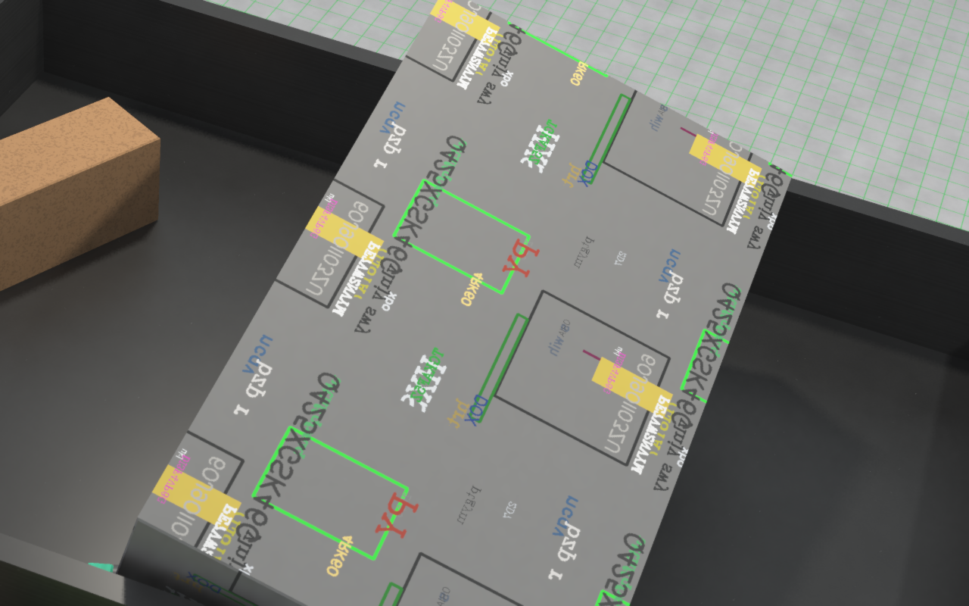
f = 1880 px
1. Report the depth value at pixel 518,10.
The photo places pixel 518,10 at a depth of 239.0 centimetres.
2. Report the depth value at pixel 128,392.
The photo places pixel 128,392 at a depth of 90.6 centimetres.
3. Report the depth value at pixel 556,545.
The photo places pixel 556,545 at a depth of 76.3 centimetres.
4. Report the depth value at pixel 296,535.
The photo places pixel 296,535 at a depth of 72.9 centimetres.
5. Report the depth value at pixel 707,509.
The photo places pixel 707,509 at a depth of 90.0 centimetres.
6. Report the depth value at pixel 45,109.
The photo places pixel 45,109 at a depth of 106.5 centimetres.
7. i need the depth for pixel 239,114
Measured from the camera, pixel 239,114 is 106.5 centimetres away.
